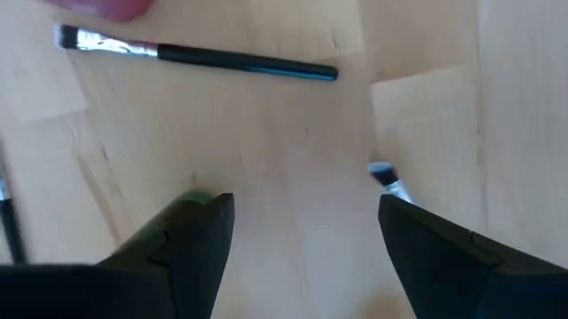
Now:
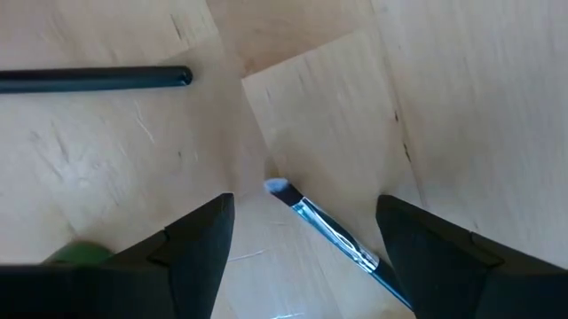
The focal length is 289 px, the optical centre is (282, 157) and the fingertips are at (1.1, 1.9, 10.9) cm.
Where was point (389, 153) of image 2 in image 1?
[466, 157]
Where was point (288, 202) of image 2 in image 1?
[383, 182]
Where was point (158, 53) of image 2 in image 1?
[315, 54]
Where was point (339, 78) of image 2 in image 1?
[443, 96]
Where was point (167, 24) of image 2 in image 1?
[327, 35]
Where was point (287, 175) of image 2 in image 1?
[390, 161]
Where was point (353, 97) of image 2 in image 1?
[450, 111]
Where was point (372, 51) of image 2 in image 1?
[471, 81]
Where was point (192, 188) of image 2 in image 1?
[306, 159]
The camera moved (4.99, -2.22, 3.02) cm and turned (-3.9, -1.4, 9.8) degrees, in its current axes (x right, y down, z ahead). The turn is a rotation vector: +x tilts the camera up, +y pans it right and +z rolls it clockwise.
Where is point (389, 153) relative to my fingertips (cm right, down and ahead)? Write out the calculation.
Match in image 1: (466, 157)
Lens distortion: small
Corrected for the turn = (466, 157) rotated by (3.9, 1.4, -9.8) degrees = (473, 105)
Disparity in x = 473 - 389 = 84 px
Pixels from centre = 473 - 282 = 191 px
Depth = (focal length * move right - pixels from centre * move ahead) / disparity = (289 * 4.99 - 191 * 3.02) / 84 = (1442.11 - 576.82) / 84 = 865.29 / 84 = 10.3 cm
Right of the camera = (x - centre x) * depth / focal length = (389 - 282) * 10.3 / 289 = 3.8 cm
Down from the camera = (y - centre y) * depth / focal length = (153 - 157) * 10.3 / 289 = -0.1 cm
From the fingertips = (right, down, depth) - fingertips = (3.8, -0.1, 10.3) - (1.1, 1.9, 10.9) = (2.7, -2.0, -0.6) cm
Between the fingers? no
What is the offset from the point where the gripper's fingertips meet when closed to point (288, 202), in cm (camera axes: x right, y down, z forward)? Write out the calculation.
Match in image 1: (383, 182)
Lens distortion: small
Corrected for the turn = (383, 182) rotated by (3.9, 1.4, -9.8) degrees = (392, 144)
Disparity in x = 392 - 288 = 104 px
Pixels from centre = 392 - 282 = 110 px
Depth = (focal length * move right - pixels from centre * move ahead) / disparity = (289 * 4.99 - 110 * 3.02) / 104 = (1442.11 - 332.2) / 104 = 1109.91 / 104 = 10.7 cm
Right of the camera = (x - centre x) * depth / focal length = (288 - 282) * 10.7 / 289 = 0.2 cm
Down from the camera = (y - centre y) * depth / focal length = (202 - 157) * 10.7 / 289 = 1.7 cm
From the fingertips = (right, down, depth) - fingertips = (0.2, 1.7, 10.7) - (1.1, 1.9, 10.9) = (-0.9, -0.2, -0.2) cm
Between the fingers? yes
